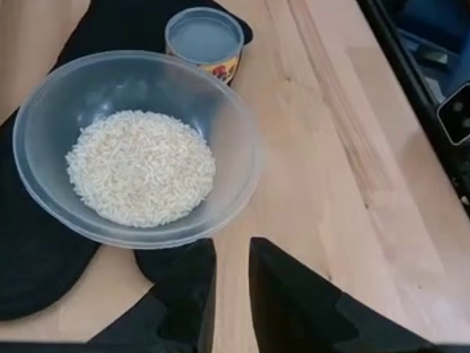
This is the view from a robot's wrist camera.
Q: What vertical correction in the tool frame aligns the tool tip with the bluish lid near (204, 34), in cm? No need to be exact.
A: 5 cm up.
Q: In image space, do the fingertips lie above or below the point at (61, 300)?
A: Above.
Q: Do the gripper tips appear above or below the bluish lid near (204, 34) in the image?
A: Below.
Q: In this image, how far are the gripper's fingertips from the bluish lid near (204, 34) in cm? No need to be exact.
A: Approximately 29 cm.
